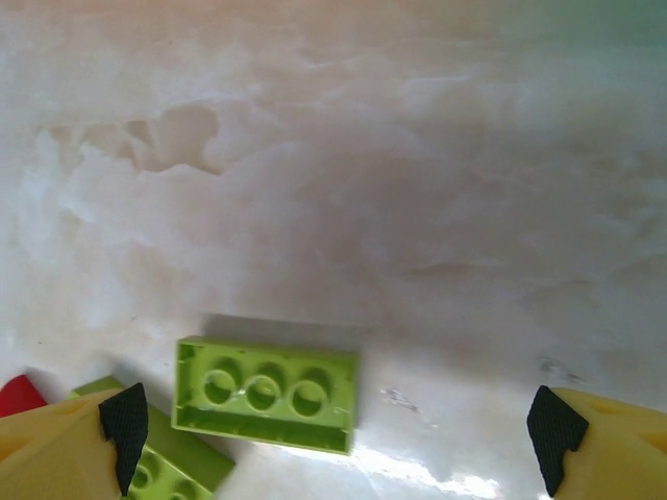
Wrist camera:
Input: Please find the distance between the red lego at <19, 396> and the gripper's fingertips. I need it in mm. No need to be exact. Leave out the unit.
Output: 147
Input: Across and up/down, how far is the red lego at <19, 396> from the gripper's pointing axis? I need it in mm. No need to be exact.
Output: left 127 / down 50
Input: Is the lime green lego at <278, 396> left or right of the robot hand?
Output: left
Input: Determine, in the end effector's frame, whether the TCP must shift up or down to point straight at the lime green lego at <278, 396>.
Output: down
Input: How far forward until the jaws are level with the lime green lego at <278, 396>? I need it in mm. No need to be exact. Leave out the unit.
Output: 35
